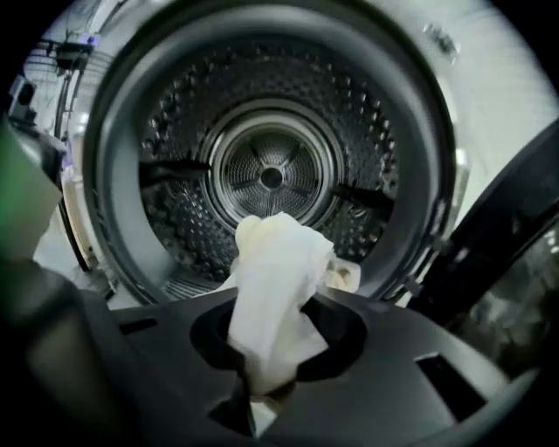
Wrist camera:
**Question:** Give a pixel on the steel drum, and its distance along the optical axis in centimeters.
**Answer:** [272, 175], 52.3 cm

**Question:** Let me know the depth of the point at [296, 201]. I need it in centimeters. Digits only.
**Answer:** 54.9

